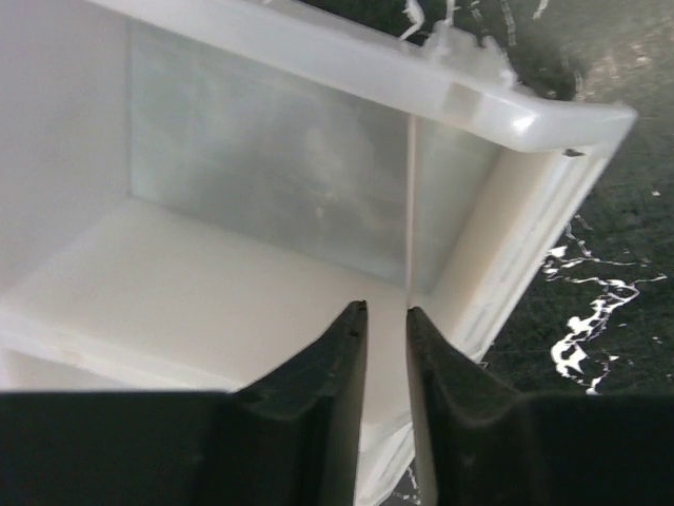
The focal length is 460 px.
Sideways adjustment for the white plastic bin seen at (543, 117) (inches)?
1.4 to the right
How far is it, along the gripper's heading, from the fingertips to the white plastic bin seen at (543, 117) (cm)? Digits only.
0.6
